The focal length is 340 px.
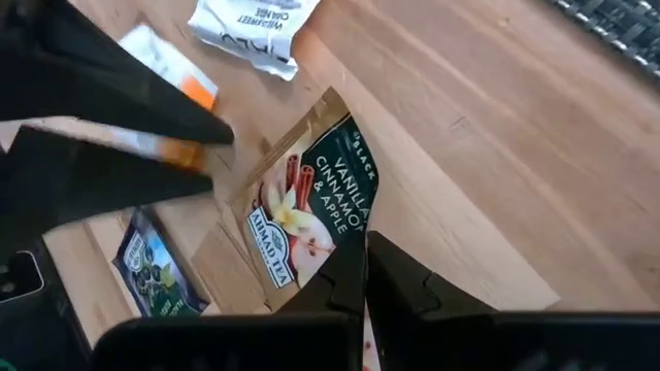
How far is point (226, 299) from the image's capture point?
0.164 metres

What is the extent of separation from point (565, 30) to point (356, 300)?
3.10 inches

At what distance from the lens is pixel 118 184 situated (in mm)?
129

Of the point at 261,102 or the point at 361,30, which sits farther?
the point at 261,102

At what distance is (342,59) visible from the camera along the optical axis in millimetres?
113

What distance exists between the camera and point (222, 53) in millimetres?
146

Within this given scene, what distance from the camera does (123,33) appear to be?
0.190 meters

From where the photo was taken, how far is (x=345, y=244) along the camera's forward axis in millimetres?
93

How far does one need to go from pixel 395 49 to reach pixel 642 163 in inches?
2.69

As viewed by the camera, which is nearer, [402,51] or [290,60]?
[402,51]

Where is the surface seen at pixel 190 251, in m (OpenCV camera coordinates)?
(-0.077, 0.035, 0.177)

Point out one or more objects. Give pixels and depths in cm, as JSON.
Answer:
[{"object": "crumpled white sachet", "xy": [253, 29], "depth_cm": 12.7}, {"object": "green-and-brown sachet", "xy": [309, 211], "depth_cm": 12.8}]

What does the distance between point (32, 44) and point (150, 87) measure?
0.104 feet

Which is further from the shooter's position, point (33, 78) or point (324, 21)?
point (324, 21)

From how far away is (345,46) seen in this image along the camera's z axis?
11.2 centimetres

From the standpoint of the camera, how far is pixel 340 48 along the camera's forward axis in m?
0.113

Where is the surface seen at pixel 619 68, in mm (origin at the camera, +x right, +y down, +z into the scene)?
(63, -26, 74)
